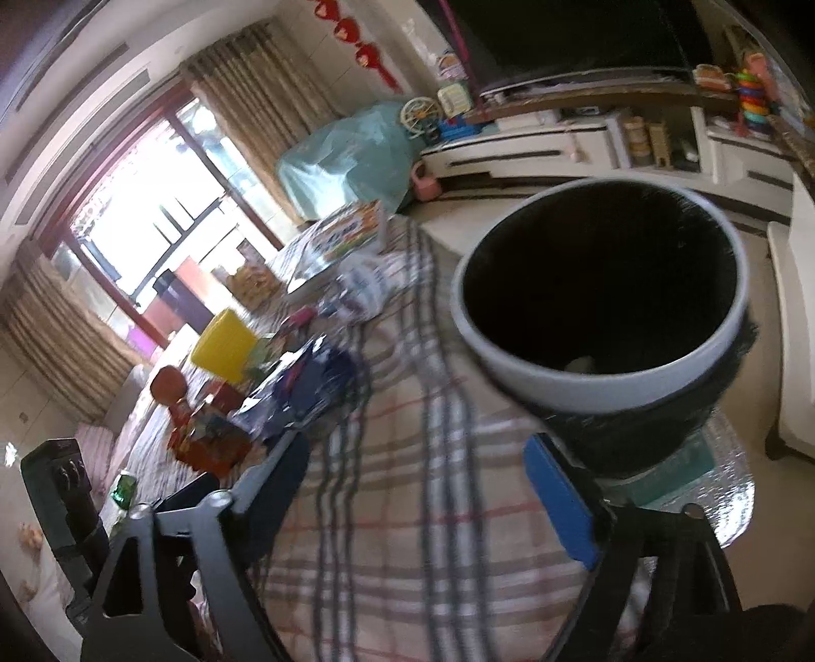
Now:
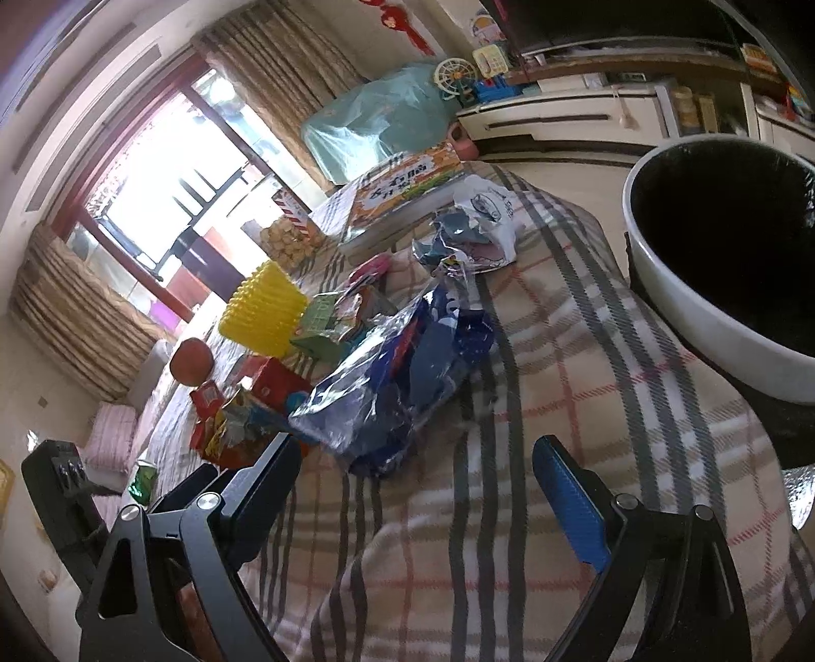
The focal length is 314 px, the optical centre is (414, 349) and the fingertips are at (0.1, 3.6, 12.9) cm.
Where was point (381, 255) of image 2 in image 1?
[306, 307]
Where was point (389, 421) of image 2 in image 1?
[284, 419]
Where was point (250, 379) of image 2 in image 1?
[212, 395]
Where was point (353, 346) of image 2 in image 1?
[270, 373]
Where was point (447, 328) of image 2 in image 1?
[318, 363]
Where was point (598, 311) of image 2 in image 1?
[412, 349]
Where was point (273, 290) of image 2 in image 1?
[231, 330]
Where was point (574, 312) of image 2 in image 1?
[400, 350]
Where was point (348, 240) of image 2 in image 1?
[290, 291]
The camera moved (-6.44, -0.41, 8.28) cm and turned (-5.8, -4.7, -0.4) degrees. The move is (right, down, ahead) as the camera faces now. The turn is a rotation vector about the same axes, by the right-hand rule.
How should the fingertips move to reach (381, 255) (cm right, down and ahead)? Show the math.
In image 1: (306, 307)
Lens distortion: too large to triangulate
Estimated depth ~ 25.0 cm
Right of the camera ~ -2.7 cm
Down from the camera ~ -7.8 cm
From the fingertips = (right, down, depth) - fingertips = (-2.7, -7.8, 25.0) - (0.1, 3.6, 12.9) = (-2.8, -11.4, 12.1) cm
Would the fingertips close on that exact spot? no
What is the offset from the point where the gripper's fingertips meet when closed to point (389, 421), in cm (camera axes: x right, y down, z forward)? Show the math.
In image 1: (284, 419)
Lens distortion: too large to triangulate
Estimated depth ~ 13.6 cm
Right of the camera = (x - centre x) * depth / focal length = (389 - 414) * 13.6 / 314 = -1.1 cm
Down from the camera = (y - centre y) * depth / focal length = (421 - 349) * 13.6 / 314 = 3.1 cm
From the fingertips = (right, down, depth) - fingertips = (-1.1, 3.1, 13.6) - (0.1, 3.6, 12.9) = (-1.2, -0.5, 0.7) cm
Would the fingertips close on that exact spot? maybe
